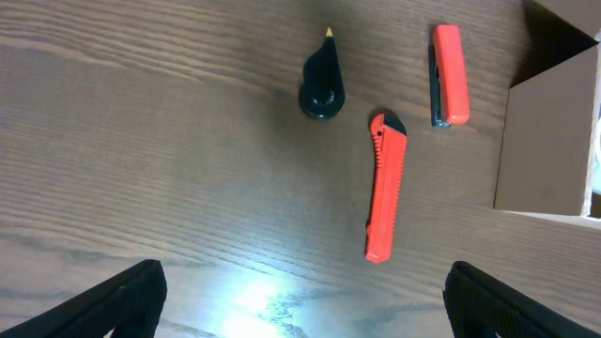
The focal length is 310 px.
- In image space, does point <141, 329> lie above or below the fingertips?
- Below
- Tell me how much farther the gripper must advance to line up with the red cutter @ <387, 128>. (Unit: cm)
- About 22.3 cm
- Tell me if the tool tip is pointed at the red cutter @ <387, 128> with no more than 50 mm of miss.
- No
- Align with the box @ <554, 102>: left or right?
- Right
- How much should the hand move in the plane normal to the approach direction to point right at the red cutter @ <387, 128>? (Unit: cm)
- 8.5 cm to the right / 2.6 cm down
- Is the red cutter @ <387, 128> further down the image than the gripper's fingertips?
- No
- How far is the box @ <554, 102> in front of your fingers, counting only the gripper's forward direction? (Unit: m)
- About 0.192 m
